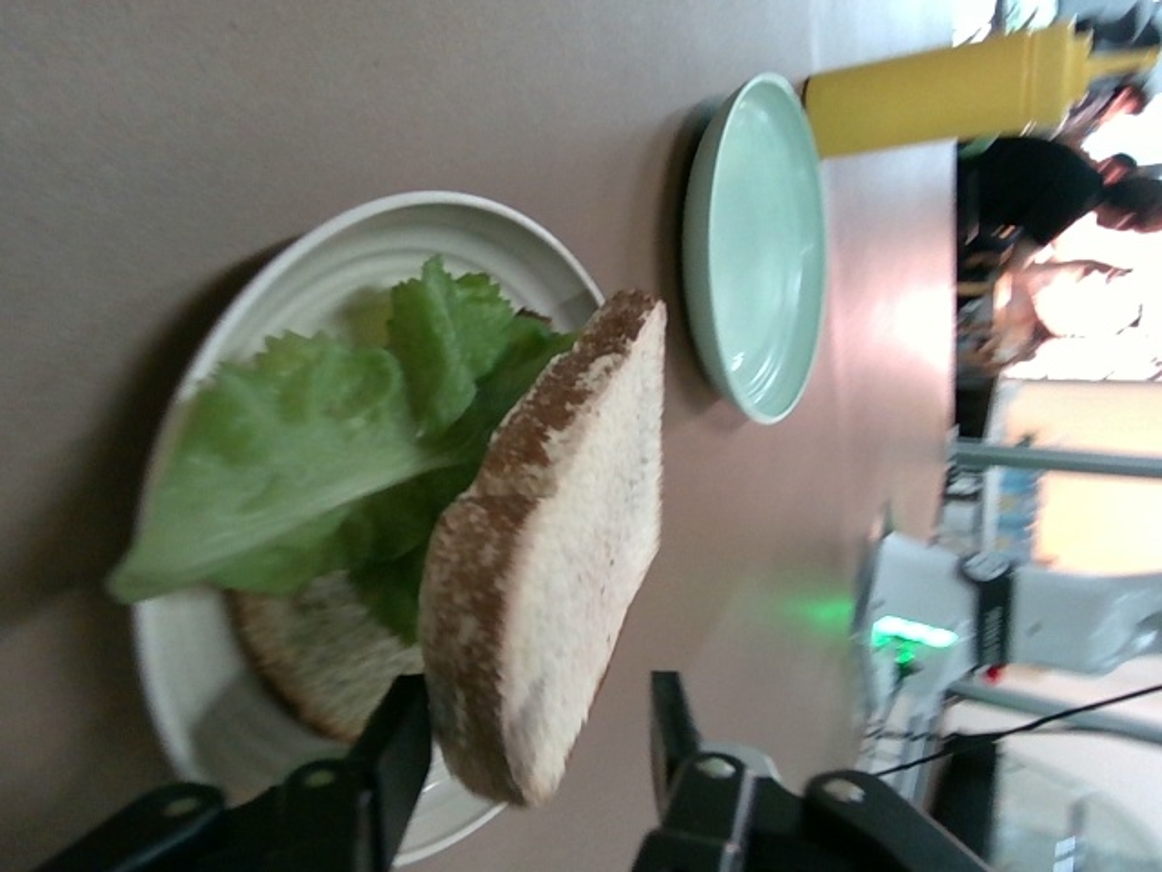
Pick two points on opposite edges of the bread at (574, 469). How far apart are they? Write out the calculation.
Physical span ≈ 13.2 cm
Edge pixels: (450, 767), (647, 295)
Span in pixels = √((647 - 450)² + (767 - 295)²) = 511 px
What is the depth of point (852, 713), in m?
0.822
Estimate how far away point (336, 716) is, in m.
0.193
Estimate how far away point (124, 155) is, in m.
0.155
